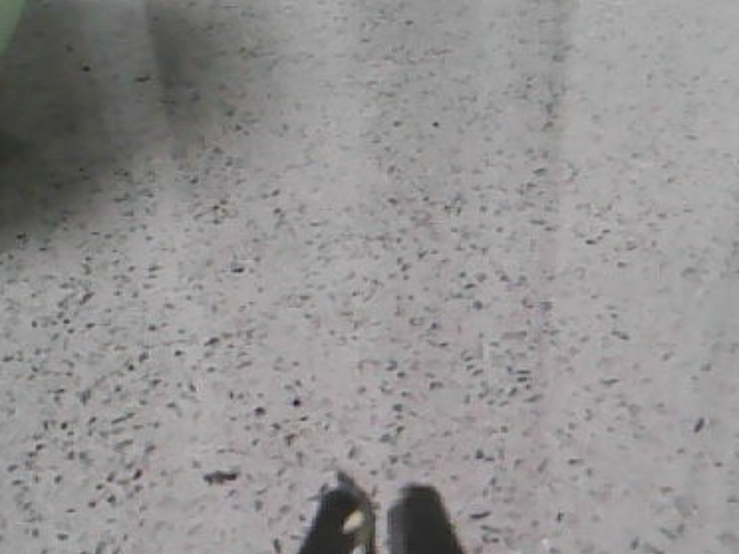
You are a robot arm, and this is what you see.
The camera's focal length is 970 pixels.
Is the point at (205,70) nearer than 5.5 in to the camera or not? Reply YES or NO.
NO

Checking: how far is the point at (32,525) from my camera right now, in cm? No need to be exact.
17 cm

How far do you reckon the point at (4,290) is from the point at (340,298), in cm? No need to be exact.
8 cm

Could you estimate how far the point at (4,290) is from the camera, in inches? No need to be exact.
9 in

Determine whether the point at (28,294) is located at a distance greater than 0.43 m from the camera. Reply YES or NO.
NO

